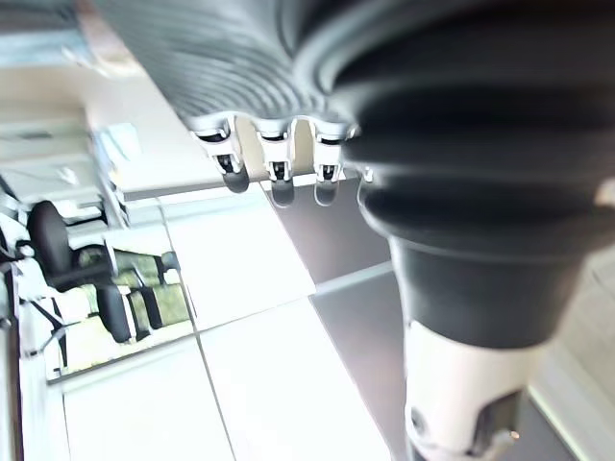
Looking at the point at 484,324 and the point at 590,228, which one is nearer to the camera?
the point at 590,228

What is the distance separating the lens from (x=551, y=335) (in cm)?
9.4

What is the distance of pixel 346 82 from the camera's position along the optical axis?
2.67 inches

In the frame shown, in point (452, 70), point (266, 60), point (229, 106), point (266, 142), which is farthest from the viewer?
point (266, 142)

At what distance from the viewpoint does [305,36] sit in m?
0.065

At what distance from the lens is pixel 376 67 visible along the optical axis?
6.1 cm

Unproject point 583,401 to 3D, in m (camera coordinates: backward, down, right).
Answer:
(-1.236, 0.694, 1.147)

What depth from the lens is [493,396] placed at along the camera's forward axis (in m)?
0.103

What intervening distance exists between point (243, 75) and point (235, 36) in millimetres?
13

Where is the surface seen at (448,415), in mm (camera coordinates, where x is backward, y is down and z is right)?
(-114, 68, 52)

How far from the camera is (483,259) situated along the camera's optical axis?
67 millimetres

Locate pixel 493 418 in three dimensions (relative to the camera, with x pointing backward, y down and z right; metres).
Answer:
(-0.108, 0.066, 0.066)

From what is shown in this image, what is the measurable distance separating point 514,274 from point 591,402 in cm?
174.7

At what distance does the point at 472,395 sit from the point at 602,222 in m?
0.074

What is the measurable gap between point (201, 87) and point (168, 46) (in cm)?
1.5

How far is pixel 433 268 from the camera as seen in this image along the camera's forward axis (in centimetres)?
7.7

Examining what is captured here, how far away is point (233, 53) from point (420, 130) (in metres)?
0.050

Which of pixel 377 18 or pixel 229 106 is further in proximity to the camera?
pixel 229 106

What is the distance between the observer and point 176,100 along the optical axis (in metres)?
0.103

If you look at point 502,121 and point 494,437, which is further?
point 494,437

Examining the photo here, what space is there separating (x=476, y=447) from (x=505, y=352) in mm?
49

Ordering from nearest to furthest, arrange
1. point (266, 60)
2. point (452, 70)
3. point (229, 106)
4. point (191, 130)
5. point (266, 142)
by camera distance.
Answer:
point (452, 70)
point (266, 60)
point (229, 106)
point (191, 130)
point (266, 142)

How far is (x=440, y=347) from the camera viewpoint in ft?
0.336
